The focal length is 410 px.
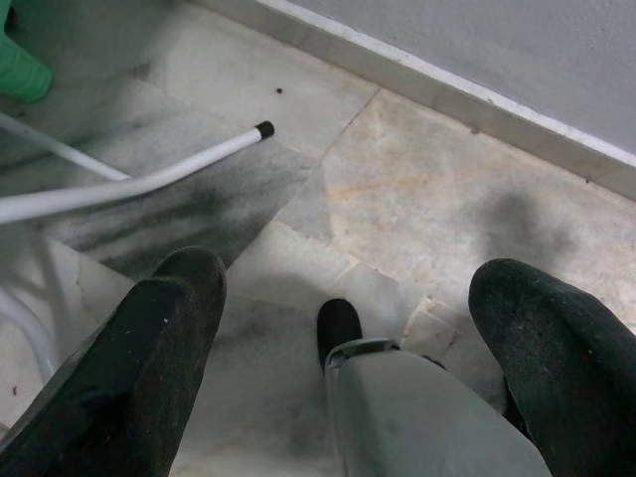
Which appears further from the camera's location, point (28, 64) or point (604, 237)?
point (28, 64)

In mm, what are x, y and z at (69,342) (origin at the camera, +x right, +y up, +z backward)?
(-406, -167, -642)

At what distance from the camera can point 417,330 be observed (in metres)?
0.624

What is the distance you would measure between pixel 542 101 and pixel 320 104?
338 millimetres

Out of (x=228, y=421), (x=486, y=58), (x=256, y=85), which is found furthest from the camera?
(x=256, y=85)

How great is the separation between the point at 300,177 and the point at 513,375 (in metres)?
0.606

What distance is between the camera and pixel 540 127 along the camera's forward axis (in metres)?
0.591

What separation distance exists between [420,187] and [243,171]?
0.294m

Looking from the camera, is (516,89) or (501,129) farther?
(501,129)

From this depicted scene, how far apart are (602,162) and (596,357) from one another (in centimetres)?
66.3

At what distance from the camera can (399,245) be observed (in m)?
0.646

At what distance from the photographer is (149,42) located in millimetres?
743

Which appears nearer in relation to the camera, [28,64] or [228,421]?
[228,421]

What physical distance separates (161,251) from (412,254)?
0.409 meters

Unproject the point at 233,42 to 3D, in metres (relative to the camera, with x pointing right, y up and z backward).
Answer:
(-0.160, 0.352, -0.720)

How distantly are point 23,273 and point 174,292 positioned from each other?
75.8cm

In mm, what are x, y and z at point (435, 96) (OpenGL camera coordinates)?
(182, 227, -645)

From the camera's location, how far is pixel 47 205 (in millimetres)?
412

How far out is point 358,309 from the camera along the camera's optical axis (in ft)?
2.076

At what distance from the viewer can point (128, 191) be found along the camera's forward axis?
0.523 meters

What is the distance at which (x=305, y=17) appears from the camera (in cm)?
62.5

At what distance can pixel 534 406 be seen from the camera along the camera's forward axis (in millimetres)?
77

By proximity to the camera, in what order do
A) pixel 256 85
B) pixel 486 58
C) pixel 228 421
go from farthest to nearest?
pixel 256 85, pixel 228 421, pixel 486 58
